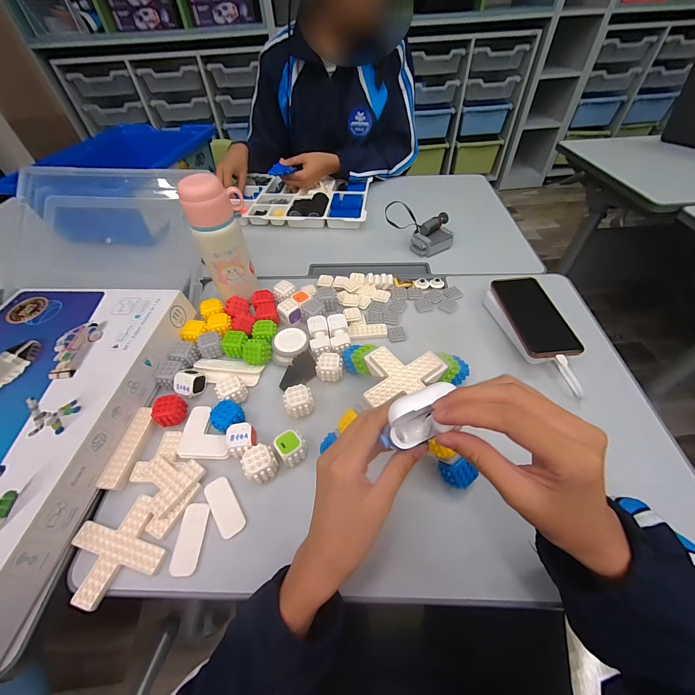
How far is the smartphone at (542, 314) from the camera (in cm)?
48.5
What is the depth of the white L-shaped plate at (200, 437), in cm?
41.1
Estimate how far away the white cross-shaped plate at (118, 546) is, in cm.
33.0
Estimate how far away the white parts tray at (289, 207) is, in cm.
80.7
